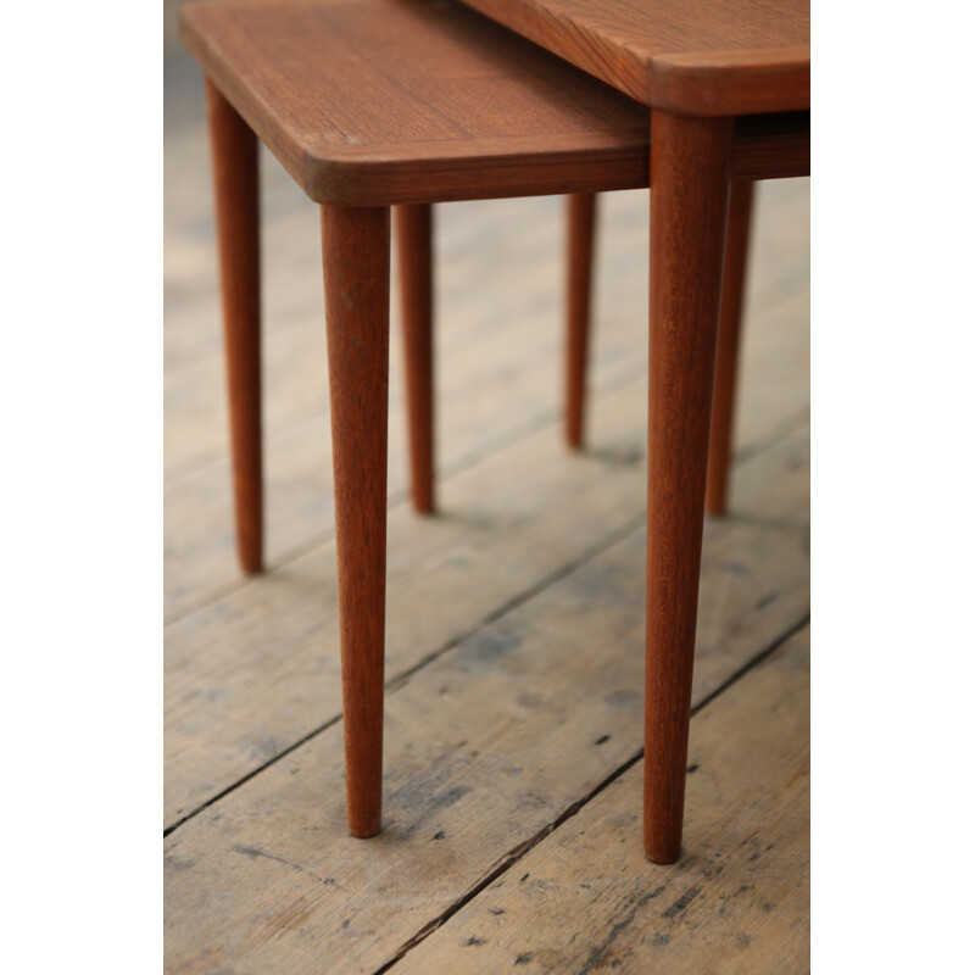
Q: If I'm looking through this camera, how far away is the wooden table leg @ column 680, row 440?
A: Looks like 114 centimeters.
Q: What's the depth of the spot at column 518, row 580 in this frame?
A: I'd say 157 centimeters.
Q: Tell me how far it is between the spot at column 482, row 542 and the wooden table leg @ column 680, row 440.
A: approx 50 centimeters
